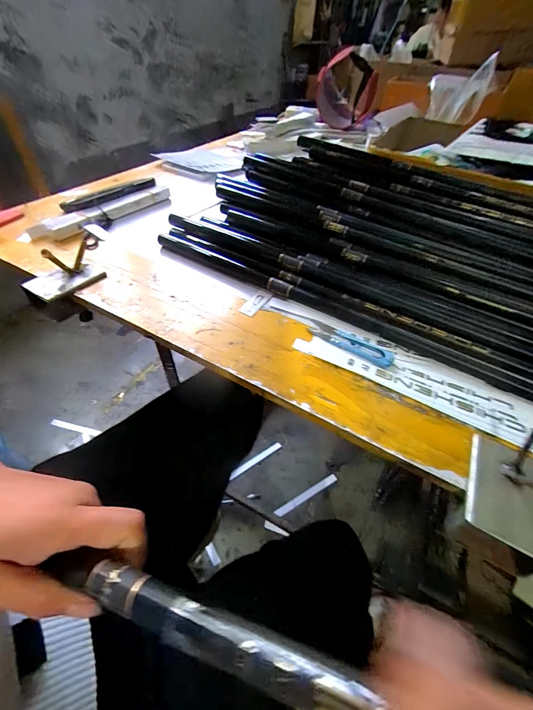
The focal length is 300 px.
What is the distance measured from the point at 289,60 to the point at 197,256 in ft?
7.654

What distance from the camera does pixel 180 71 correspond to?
1758 millimetres

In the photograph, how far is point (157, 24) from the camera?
156.4cm

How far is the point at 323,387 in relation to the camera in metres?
0.304

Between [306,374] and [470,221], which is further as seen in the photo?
[470,221]

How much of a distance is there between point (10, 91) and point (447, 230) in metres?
1.652

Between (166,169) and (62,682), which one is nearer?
(62,682)

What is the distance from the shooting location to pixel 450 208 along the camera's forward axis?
47.2 cm

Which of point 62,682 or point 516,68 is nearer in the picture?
point 62,682

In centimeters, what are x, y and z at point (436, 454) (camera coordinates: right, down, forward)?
(14.8, 8.6, 26.2)

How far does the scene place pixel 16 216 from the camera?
507mm

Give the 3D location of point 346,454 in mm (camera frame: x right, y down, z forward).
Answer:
(258, 321, 974)

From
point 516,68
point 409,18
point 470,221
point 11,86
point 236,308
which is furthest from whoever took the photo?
point 409,18

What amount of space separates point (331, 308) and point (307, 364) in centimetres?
9.3

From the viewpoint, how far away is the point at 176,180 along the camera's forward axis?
0.678 m

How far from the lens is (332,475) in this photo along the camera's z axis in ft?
3.131

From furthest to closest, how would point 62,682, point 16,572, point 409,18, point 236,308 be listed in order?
point 409,18 → point 236,308 → point 62,682 → point 16,572

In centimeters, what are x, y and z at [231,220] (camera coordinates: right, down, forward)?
(-5.6, -21.5, 48.0)

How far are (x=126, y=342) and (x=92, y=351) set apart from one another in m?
0.138

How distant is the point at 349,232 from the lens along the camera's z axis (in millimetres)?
429

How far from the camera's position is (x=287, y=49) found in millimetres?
1958

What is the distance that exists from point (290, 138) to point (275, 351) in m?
0.732

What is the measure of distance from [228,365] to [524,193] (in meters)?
0.553
